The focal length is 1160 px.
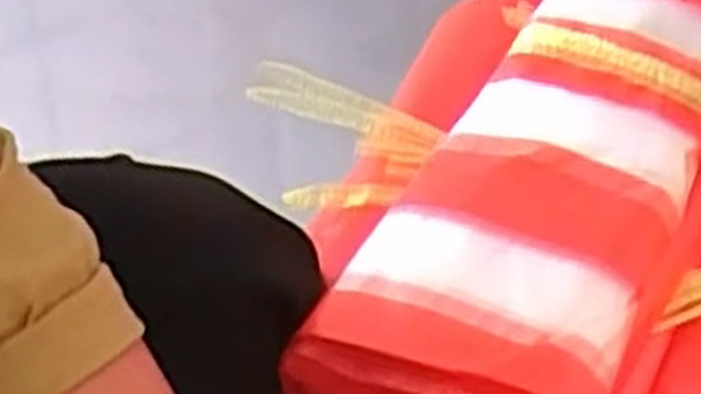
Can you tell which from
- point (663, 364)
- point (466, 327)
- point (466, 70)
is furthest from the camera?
point (466, 70)

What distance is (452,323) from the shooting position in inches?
15.00

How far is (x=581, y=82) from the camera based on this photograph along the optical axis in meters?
0.45

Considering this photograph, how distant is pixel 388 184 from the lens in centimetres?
50.7

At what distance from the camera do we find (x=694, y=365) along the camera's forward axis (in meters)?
0.42

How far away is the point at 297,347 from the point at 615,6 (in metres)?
0.20

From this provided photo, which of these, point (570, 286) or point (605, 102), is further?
point (605, 102)

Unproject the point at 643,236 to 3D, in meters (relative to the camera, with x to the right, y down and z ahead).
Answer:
(0.103, 0.014, 0.402)

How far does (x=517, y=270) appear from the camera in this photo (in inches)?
15.60

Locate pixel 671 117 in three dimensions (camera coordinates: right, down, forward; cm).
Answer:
(12.1, -3.0, 43.4)

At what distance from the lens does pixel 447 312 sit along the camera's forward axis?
0.39 metres

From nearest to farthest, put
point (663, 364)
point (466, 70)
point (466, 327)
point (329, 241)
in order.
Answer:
point (466, 327) → point (663, 364) → point (329, 241) → point (466, 70)

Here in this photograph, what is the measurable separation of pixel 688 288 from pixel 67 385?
0.781ft

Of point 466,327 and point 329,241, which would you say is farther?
point 329,241

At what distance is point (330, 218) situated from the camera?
51.0 centimetres

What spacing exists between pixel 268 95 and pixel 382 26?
0.84m

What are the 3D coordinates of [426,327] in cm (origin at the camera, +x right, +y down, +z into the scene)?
(2.5, 4.3, 38.2)

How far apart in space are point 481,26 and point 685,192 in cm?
18.5

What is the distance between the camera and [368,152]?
0.54 metres

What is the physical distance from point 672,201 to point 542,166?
0.05m

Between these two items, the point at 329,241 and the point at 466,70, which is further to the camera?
the point at 466,70

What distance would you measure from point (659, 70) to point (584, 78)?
0.098 ft

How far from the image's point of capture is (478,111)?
471 millimetres
